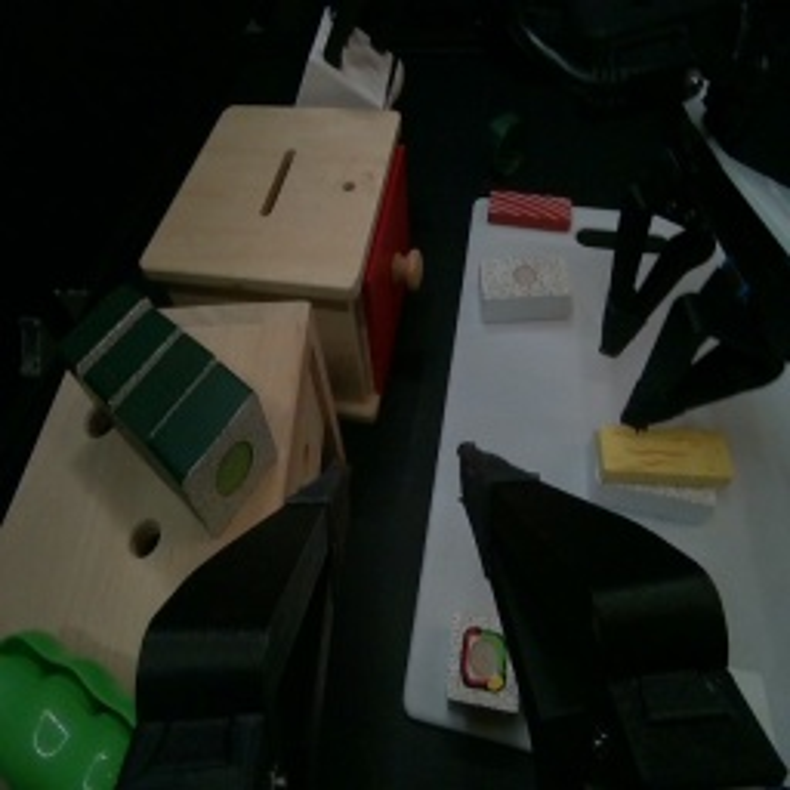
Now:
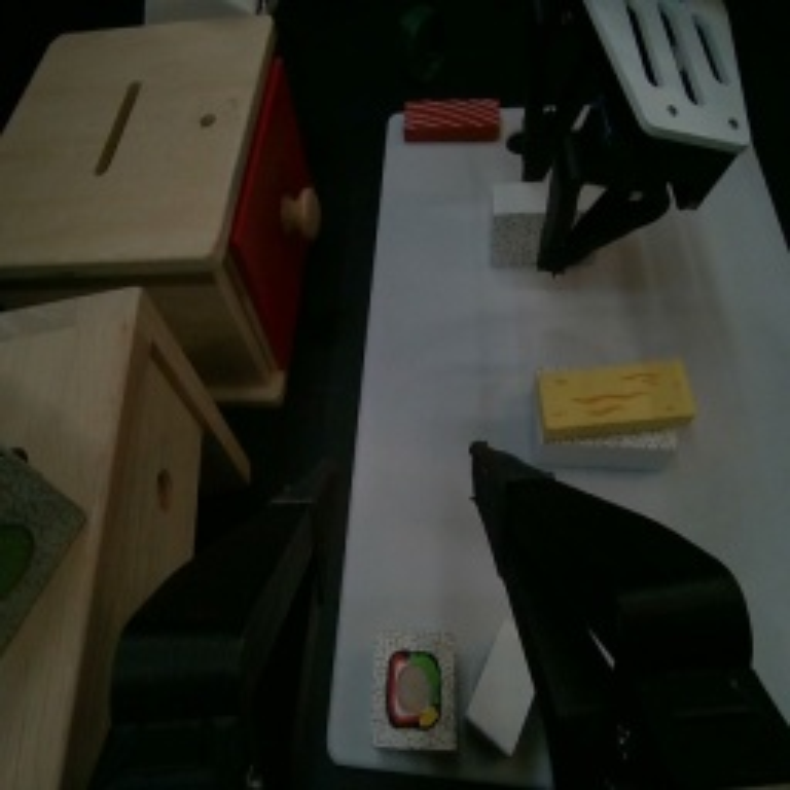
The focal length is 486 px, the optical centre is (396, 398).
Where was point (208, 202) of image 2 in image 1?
[350, 248]
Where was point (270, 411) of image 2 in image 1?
[364, 425]
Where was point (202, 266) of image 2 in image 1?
[342, 296]
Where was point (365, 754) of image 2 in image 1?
[437, 711]
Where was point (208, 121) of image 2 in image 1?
[349, 187]
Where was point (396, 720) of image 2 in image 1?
[469, 681]
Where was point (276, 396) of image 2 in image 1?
[370, 414]
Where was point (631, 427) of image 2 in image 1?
[675, 479]
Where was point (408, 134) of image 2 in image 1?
[492, 217]
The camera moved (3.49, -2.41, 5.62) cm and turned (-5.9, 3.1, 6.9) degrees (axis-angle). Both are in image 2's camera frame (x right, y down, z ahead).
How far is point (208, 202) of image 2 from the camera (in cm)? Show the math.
Same point in image 1: (350, 248)
Lens distortion: small, but non-square pixels can throw off triangulation
Depth ~ 22.5 cm
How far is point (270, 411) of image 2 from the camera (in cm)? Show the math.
Same point in image 1: (364, 425)
Lens distortion: small
With the camera's turn undone = (364, 425) rotated by (5.9, -3.1, -6.9) degrees = (338, 380)
Disparity in x = 338 - 270 = 68 px
Pixels from centre = 338 - 396 = -58 px
Depth = (focal length * move right - pixels from centre * move ahead) / disparity = (486 * 3.49 - (-58) * 5.62) / 68 = (1696.14 - (-325.96)) / 68 = 2022.1 / 68 = 29.7 cm
